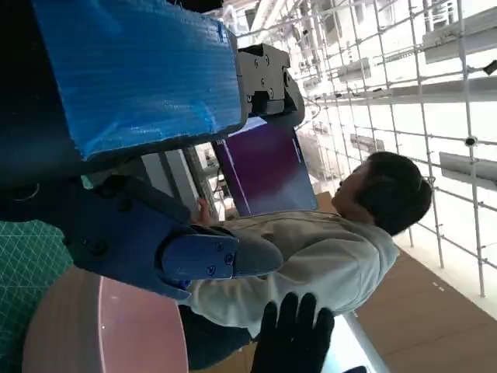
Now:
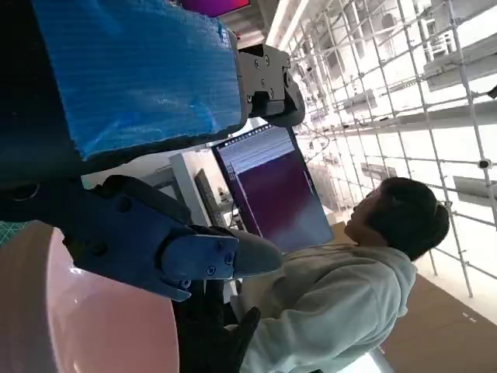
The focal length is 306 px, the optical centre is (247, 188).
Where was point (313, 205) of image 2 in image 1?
[300, 175]
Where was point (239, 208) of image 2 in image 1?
[225, 174]
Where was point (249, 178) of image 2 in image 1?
[237, 143]
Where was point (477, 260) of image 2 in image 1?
[452, 235]
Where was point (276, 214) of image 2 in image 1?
[263, 181]
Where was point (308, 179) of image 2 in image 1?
[297, 149]
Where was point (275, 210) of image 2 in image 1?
[261, 178]
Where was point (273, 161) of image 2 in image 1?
[263, 127]
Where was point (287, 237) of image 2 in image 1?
[272, 205]
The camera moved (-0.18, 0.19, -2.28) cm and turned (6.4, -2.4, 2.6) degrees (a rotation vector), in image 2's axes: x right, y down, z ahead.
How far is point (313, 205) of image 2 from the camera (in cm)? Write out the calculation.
Match in image 1: (300, 175)
Lens distortion: small
Corrected for the turn = (300, 175) rotated by (-6.4, 2.4, -2.6) degrees = (314, 207)
Disparity in y = 207 − 205 = 2 px, too small to triangulate
Estimated depth ≈ 131.7 cm
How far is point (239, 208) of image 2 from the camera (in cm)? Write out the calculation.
Match in image 1: (225, 174)
Lens distortion: small
Corrected for the turn = (225, 174) rotated by (-6.4, 2.4, -2.6) degrees = (238, 209)
Disparity in x = 238 − 239 = -1 px, too small to triangulate
Estimated depth ≈ 130.5 cm
